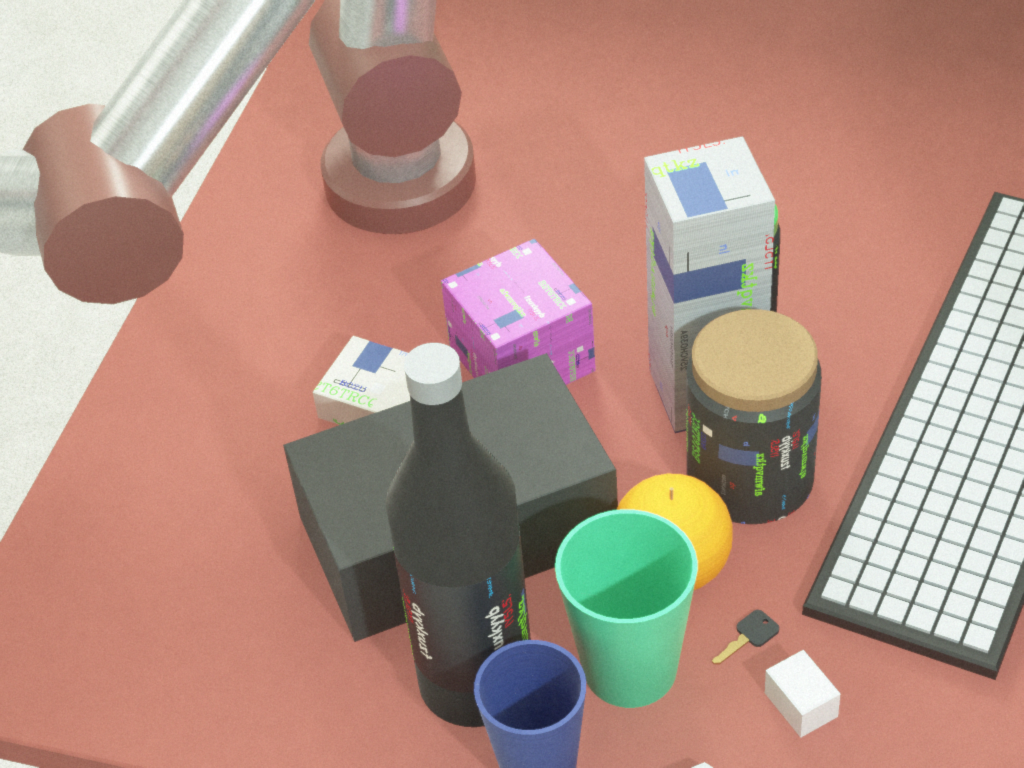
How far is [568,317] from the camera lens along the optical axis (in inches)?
54.69

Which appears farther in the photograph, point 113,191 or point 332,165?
point 332,165

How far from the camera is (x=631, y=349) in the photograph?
145.8 centimetres

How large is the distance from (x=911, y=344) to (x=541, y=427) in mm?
314

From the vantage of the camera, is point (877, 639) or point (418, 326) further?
point (418, 326)

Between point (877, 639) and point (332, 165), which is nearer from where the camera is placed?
point (877, 639)

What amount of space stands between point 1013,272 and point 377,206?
19.37 inches

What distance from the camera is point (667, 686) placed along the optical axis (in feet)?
4.083

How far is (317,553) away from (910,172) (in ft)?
1.925

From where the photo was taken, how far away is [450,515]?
3.604ft

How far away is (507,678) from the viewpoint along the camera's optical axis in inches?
46.76

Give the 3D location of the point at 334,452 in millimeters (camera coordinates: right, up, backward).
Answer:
(-119, -46, -1302)

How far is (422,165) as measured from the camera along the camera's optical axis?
5.079ft

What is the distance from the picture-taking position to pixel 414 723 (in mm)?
1249

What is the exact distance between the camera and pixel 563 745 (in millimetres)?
1156

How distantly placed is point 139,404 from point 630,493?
39.9 centimetres

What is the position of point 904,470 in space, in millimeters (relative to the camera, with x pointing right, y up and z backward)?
(271, -60, -1342)
